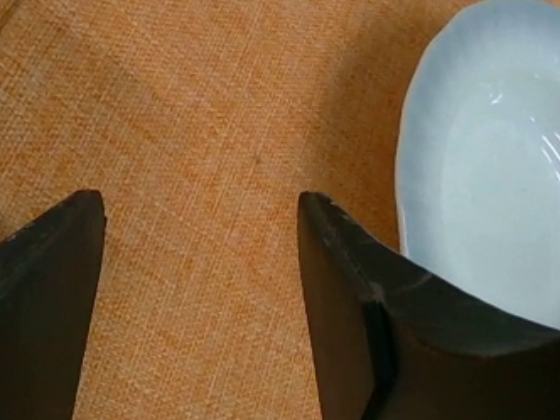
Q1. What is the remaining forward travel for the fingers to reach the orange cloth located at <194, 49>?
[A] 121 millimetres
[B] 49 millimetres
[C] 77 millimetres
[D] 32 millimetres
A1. C

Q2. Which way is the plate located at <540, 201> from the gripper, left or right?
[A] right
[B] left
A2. A

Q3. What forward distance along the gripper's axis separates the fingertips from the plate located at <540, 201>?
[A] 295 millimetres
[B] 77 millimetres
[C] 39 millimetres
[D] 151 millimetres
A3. B

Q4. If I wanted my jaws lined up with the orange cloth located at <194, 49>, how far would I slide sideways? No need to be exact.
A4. left: 7 millimetres

